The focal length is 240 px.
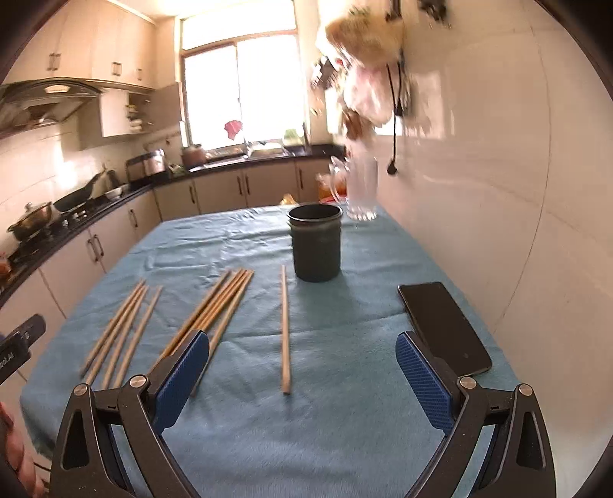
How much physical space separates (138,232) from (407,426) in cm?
170.5

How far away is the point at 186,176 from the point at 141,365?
1.59m

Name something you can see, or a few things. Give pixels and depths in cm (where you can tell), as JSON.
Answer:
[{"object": "clear glass jug", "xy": [360, 192]}, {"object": "black phone", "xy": [443, 326], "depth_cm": 23.9}, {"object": "holder", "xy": [316, 243], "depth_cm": 32.1}, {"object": "spread group", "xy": [123, 330], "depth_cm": 26.7}, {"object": "single chopstick", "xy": [284, 326], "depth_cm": 27.6}]

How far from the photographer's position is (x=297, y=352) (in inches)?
9.56

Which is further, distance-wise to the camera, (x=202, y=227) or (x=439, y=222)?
(x=202, y=227)

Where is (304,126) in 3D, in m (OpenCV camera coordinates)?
(0.021, -1.197, 1.793)

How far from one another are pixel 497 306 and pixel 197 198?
1756 mm

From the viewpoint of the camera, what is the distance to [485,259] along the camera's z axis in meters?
0.36

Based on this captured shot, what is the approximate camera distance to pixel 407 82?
1.573 ft

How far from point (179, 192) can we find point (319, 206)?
1.55 metres

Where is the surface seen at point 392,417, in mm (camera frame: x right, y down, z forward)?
(79, 134, 165)

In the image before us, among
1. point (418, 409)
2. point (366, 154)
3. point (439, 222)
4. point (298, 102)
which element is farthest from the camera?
point (298, 102)

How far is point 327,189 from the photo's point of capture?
4.398ft

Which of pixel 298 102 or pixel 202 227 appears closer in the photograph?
pixel 202 227

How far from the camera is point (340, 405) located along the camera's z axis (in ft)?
0.60

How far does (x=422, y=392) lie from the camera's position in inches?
2.90

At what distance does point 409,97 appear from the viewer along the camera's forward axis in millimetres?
497

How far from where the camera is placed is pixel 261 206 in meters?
1.61
